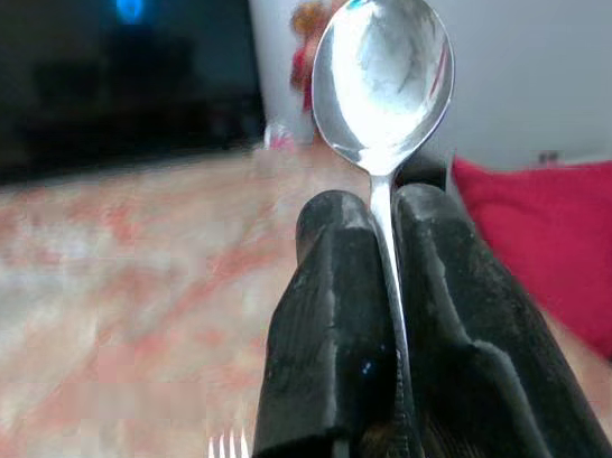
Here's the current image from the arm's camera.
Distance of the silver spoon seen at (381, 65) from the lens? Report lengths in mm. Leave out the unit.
113
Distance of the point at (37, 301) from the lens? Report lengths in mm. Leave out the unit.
452
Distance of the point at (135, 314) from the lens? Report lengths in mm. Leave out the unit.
414
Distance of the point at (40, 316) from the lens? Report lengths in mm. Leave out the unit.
426
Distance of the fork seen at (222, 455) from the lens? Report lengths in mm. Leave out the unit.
270
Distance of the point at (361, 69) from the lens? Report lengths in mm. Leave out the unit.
114
